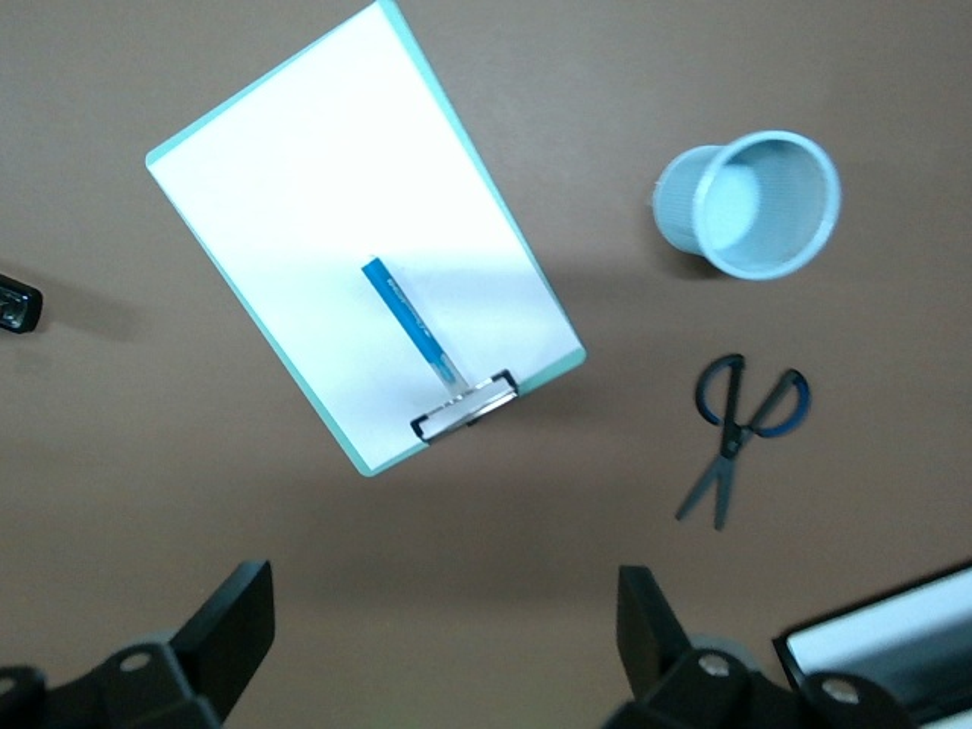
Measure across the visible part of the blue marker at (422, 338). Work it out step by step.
Actual size ≈ 13.1 cm
Endpoints: (370, 263), (462, 395)
Size in the image = √((462 - 370)² + (395 - 263)²) = 161 px
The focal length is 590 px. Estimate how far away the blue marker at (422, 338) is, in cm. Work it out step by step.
Distance from the camera = focal length · actual size / size in the image = 590 · 13.1 / 161 = 48.0 cm
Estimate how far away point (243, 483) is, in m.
0.518
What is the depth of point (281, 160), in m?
0.443
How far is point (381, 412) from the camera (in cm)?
49.8
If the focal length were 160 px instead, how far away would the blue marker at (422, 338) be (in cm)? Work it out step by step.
Distance from the camera = focal length · actual size / size in the image = 160 · 13.1 / 161 = 13.0 cm
